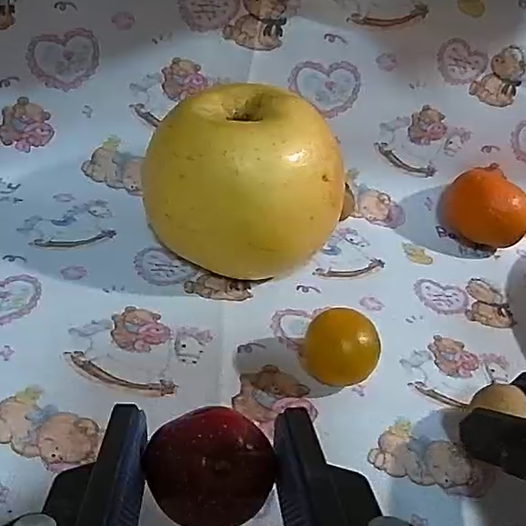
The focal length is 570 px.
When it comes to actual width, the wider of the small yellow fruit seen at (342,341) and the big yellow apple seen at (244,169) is the big yellow apple.
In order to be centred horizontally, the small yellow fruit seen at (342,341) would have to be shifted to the left.
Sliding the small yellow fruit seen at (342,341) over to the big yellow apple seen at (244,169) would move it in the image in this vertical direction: up.
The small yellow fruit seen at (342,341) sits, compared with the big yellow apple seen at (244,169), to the right in the photo.
